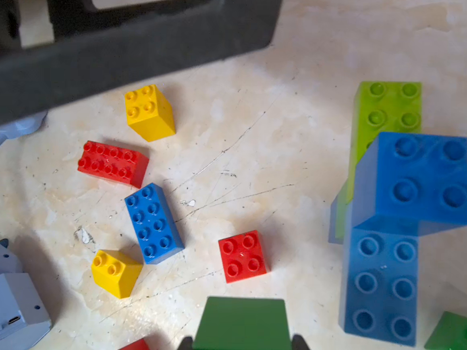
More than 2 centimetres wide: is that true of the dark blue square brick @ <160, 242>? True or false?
true
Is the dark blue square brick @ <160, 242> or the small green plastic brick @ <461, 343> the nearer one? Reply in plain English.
In the comparison between the dark blue square brick @ <160, 242> and the small green plastic brick @ <461, 343>, the closer to the camera is the small green plastic brick.
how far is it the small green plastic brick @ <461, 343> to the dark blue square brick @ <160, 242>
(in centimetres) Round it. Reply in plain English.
The small green plastic brick @ <461, 343> and the dark blue square brick @ <160, 242> sit about 23 centimetres from each other.
